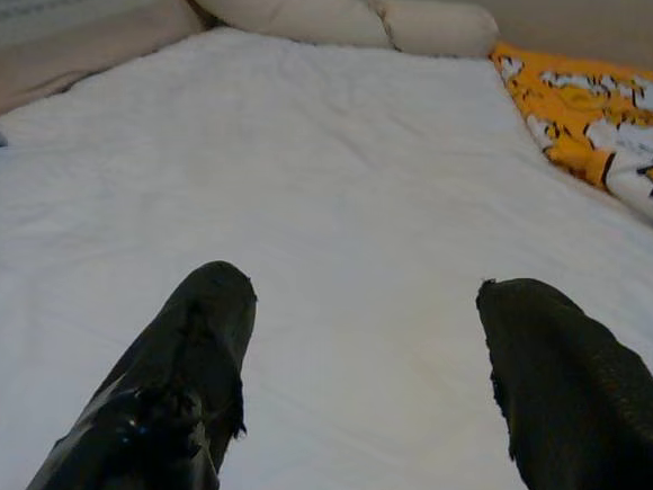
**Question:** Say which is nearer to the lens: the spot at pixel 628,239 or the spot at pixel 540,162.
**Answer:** the spot at pixel 628,239

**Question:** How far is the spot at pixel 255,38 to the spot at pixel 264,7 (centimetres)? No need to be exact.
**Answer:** 8 cm

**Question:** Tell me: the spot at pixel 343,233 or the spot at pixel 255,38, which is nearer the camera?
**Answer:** the spot at pixel 343,233

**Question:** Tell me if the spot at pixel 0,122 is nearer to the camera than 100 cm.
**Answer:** yep

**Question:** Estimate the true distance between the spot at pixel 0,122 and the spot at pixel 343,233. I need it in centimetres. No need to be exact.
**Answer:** 49 cm

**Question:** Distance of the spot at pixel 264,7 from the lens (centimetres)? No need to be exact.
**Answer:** 105 cm

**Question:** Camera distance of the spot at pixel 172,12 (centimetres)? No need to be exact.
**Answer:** 101 cm

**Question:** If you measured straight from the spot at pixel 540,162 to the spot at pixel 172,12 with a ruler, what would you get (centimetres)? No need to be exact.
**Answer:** 84 cm

